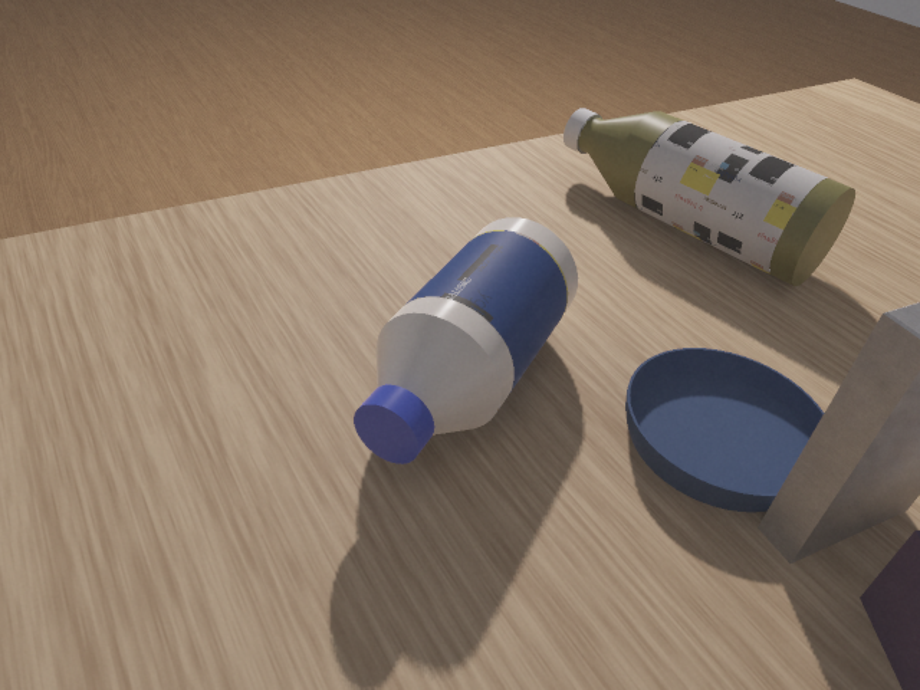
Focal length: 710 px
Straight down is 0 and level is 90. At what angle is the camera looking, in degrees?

50°.

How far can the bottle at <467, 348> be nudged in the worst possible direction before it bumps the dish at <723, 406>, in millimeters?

44 mm.

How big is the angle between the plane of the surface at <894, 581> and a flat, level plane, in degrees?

90°.

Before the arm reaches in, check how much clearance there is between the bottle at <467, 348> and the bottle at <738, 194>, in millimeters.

131 mm.

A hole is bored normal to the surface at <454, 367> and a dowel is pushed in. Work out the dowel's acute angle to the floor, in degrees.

43°.

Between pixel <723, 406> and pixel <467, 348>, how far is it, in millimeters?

144 mm.

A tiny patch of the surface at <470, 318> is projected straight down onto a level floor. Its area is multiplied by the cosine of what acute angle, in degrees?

18°.

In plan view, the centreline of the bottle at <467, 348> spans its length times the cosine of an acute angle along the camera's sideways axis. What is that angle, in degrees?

63°.

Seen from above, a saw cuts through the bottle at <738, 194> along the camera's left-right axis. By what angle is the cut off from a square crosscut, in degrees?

48°.

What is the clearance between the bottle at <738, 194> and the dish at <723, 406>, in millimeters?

92 mm.

